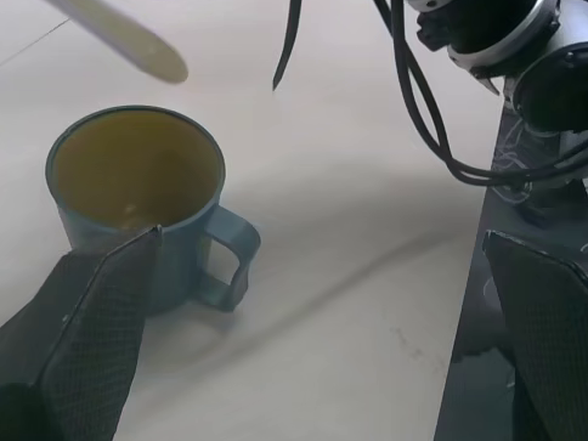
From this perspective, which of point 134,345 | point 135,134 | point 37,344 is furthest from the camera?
point 135,134

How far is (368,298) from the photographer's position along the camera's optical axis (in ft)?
0.926

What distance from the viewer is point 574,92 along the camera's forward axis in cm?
26.5

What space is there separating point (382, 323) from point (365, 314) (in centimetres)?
1.1

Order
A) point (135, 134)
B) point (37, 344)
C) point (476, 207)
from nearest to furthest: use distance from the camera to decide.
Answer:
point (37, 344)
point (135, 134)
point (476, 207)

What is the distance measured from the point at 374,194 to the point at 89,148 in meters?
0.186

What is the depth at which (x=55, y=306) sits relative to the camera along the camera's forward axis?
0.215 ft

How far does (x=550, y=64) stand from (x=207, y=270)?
0.222 metres

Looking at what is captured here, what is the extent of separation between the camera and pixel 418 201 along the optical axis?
33.3cm

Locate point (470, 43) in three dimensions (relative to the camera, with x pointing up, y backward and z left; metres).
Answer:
(0.100, -0.265, -0.099)

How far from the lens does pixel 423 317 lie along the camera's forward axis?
28.0 cm

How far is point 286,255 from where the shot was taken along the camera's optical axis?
0.291m

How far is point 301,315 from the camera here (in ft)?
0.883

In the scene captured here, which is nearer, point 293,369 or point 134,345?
point 134,345

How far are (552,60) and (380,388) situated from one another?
0.200 m

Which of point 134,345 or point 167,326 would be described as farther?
point 167,326

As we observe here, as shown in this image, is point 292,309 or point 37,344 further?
point 292,309

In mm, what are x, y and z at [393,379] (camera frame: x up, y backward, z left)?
(-85, -256, -53)

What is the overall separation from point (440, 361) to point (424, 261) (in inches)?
2.53

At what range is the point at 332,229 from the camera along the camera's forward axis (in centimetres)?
30.8

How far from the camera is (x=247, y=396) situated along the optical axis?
239mm

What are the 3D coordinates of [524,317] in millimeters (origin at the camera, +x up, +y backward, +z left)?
(-18, -87, -42)

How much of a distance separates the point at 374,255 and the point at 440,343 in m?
0.064
